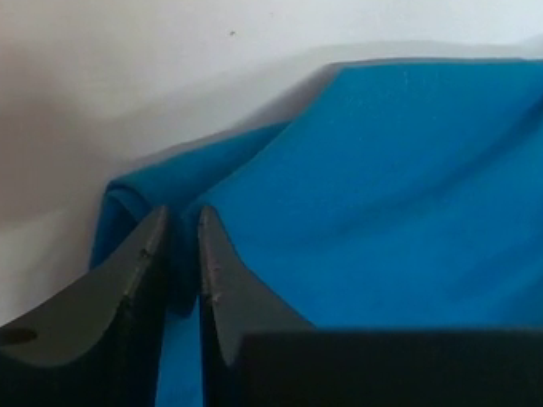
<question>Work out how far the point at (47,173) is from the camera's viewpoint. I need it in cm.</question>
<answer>15.0cm</answer>
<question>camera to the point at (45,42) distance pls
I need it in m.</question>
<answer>0.141m</answer>
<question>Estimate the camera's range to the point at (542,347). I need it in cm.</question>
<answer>3.6cm</answer>
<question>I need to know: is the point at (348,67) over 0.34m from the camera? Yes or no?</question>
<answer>No</answer>
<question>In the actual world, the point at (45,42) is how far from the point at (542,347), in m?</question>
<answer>0.133m</answer>
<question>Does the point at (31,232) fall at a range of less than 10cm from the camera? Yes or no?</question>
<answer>No</answer>
